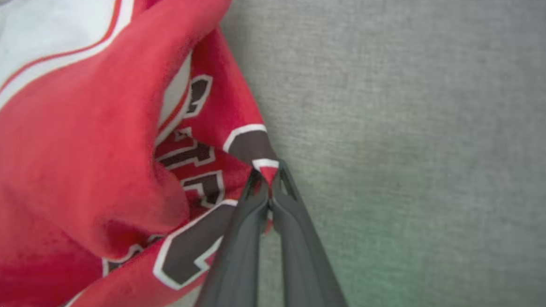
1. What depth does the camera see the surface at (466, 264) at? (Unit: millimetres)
Around 92 mm
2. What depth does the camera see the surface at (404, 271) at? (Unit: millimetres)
Around 96 mm
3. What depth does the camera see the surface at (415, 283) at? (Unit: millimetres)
Around 95 mm
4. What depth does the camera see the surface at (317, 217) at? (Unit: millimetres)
Around 104 mm
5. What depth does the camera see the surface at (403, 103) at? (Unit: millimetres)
Around 105 mm
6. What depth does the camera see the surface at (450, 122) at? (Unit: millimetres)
Around 101 mm
